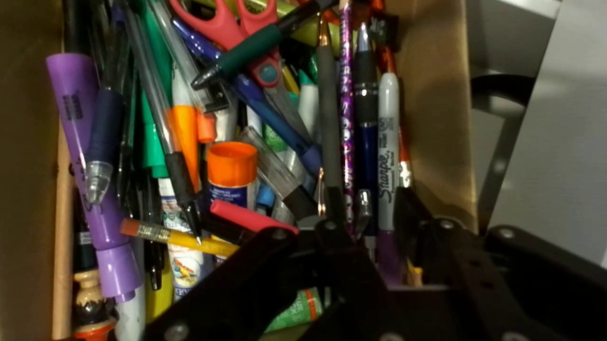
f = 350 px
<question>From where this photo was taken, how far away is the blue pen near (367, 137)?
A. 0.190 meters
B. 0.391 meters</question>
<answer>A</answer>
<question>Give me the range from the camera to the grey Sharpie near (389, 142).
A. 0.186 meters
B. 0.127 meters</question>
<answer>A</answer>
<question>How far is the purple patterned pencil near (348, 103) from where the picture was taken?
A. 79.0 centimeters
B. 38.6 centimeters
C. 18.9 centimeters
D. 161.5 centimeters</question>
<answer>C</answer>
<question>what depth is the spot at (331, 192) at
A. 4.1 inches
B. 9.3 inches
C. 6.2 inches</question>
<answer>C</answer>
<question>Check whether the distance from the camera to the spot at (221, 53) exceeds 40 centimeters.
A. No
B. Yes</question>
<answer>A</answer>
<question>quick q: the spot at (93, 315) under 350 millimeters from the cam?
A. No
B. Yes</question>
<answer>B</answer>
